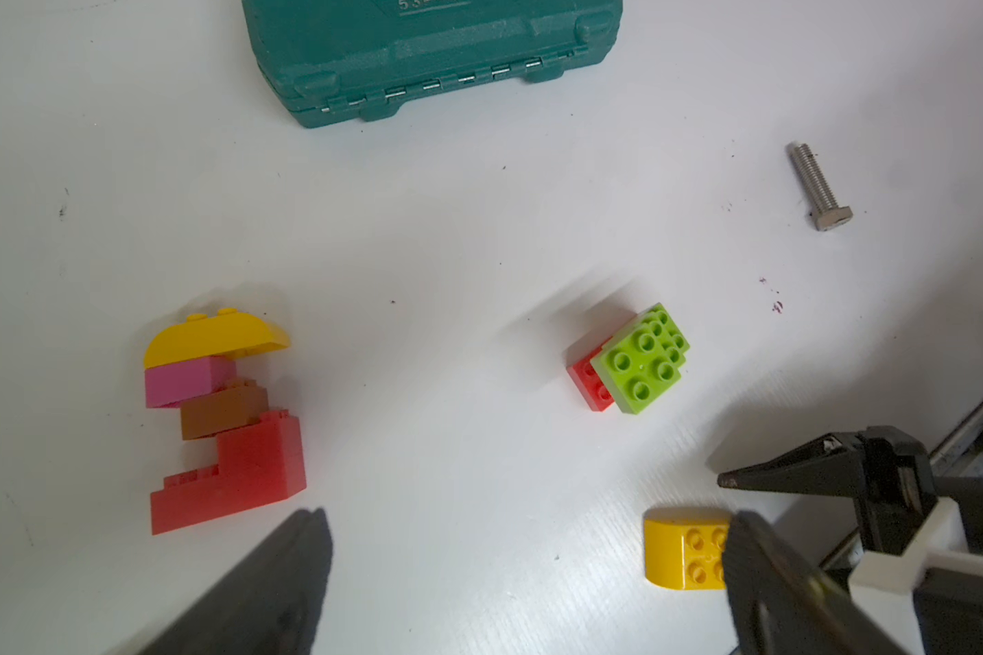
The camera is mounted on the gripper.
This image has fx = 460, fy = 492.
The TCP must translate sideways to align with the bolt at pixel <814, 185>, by twenty-two centimetres right.
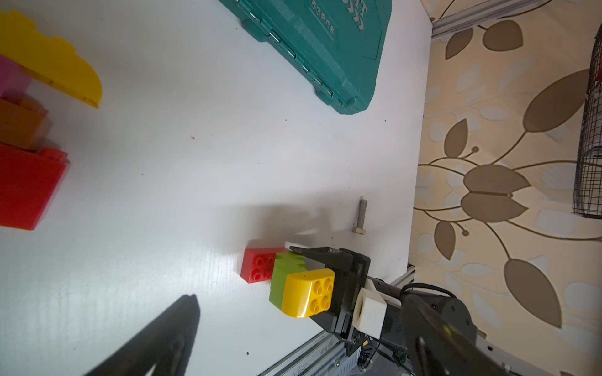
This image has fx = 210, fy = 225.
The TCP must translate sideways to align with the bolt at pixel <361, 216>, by twelve centimetres right.
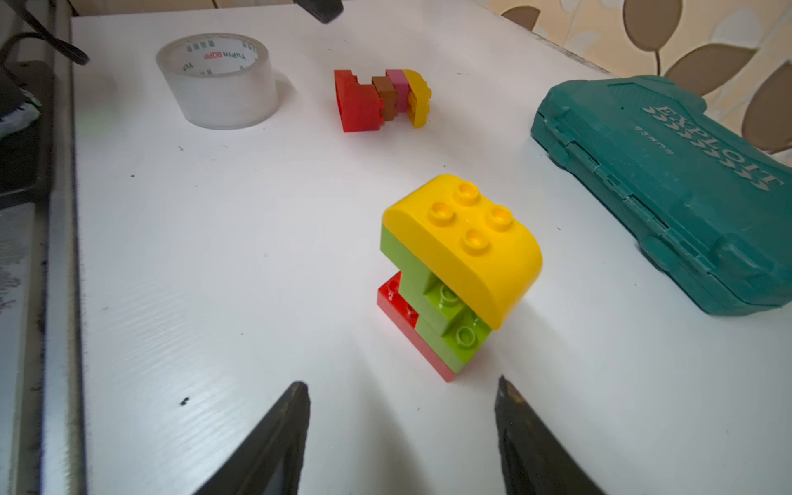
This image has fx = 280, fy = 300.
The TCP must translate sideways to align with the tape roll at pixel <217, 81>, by seventeen centimetres left.
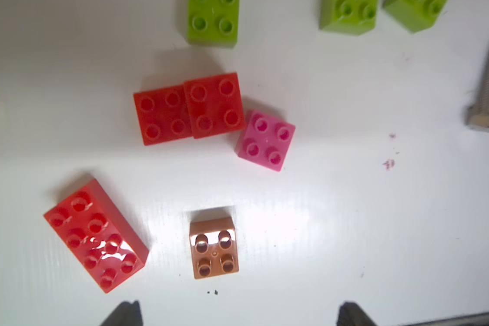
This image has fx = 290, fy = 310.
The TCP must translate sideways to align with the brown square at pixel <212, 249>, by two centimetres left.
